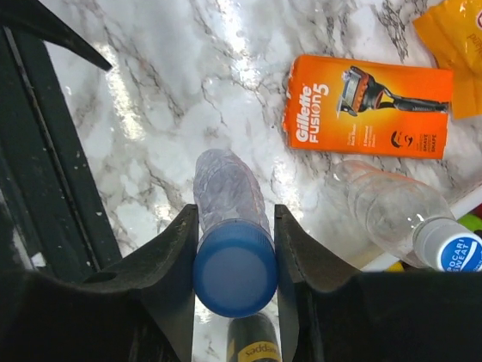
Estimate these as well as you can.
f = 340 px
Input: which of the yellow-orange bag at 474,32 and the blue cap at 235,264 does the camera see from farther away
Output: yellow-orange bag
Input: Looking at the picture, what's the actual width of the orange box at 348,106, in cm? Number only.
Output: 9.8
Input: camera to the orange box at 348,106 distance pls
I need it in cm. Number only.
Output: 36.7
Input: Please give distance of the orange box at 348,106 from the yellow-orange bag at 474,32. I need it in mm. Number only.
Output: 138
